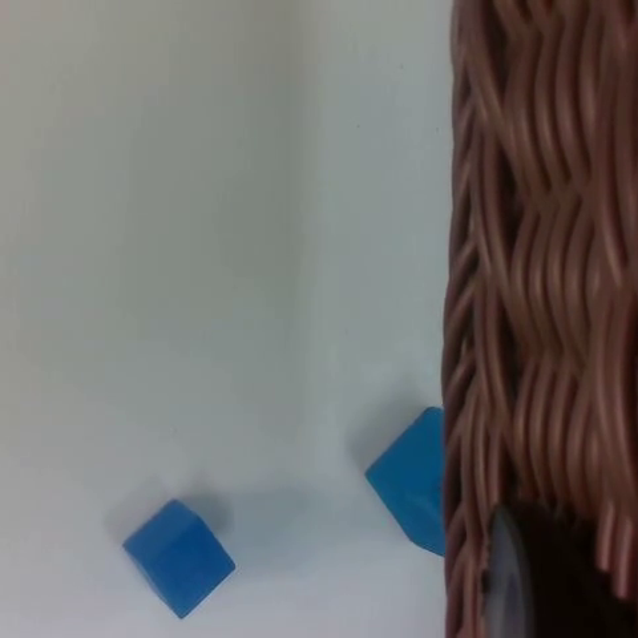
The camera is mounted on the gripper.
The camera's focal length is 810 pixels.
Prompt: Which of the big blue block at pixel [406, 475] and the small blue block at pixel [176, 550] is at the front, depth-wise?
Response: Pretty sure it's the small blue block.

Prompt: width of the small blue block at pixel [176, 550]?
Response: About 1.5 in across.

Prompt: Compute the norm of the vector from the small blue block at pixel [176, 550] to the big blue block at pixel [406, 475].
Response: Straight line: 4.7 in.

